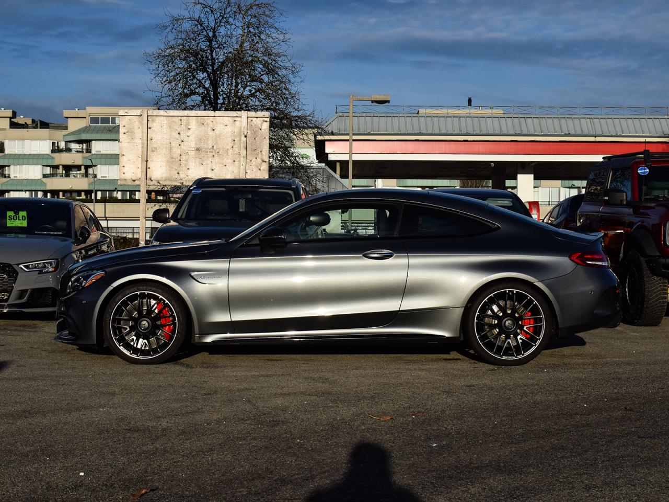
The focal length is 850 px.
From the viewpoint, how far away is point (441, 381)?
655cm

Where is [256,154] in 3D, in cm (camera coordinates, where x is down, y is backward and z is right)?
(-195, -1723, -157)

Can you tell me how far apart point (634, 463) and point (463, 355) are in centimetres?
338

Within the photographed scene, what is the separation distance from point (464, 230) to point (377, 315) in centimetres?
108

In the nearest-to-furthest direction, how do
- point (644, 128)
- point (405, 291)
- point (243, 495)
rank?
point (243, 495), point (405, 291), point (644, 128)

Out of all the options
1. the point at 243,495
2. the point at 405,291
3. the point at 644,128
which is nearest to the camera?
the point at 243,495

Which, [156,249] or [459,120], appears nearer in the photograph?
[156,249]

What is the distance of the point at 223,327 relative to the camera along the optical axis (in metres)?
7.17

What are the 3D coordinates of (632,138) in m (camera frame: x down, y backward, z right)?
(-5.78, -43.88, 15.38)

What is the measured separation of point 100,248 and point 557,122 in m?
35.9

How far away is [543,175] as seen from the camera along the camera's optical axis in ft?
181

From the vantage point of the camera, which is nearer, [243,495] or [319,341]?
[243,495]

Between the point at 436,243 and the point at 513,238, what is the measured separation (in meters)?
0.68

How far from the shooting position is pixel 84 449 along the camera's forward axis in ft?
15.4

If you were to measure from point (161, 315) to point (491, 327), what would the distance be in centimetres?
280

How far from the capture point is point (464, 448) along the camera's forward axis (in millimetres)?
4734

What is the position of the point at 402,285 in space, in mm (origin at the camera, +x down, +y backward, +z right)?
(287, -7121, 571)

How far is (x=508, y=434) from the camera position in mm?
5023

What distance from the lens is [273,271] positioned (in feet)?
23.5

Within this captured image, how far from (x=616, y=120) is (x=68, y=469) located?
44.2 metres

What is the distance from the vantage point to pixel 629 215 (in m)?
10.6

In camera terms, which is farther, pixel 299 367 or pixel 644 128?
pixel 644 128

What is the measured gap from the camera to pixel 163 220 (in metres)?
11.5
